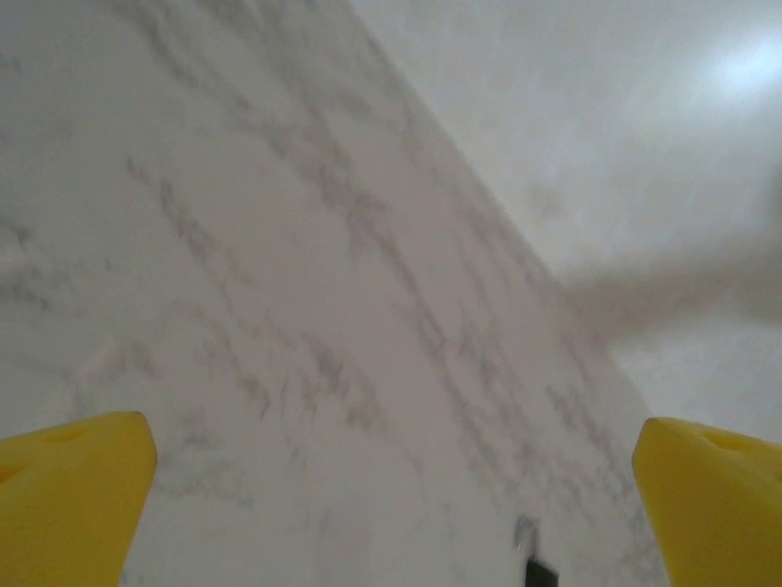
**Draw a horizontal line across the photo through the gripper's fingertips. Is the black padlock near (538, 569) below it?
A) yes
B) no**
A

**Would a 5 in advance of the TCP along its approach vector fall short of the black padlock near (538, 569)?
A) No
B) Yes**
B

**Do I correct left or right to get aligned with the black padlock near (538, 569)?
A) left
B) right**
B

